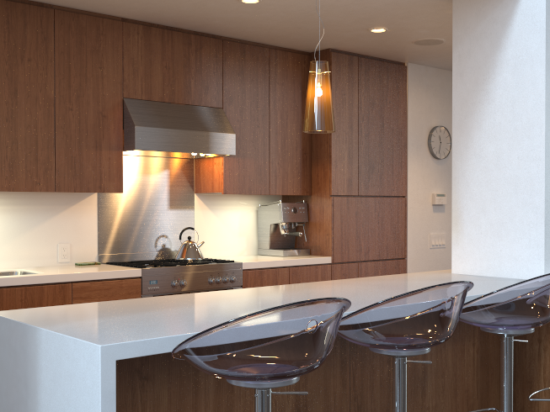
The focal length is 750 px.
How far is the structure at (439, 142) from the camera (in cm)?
672.2
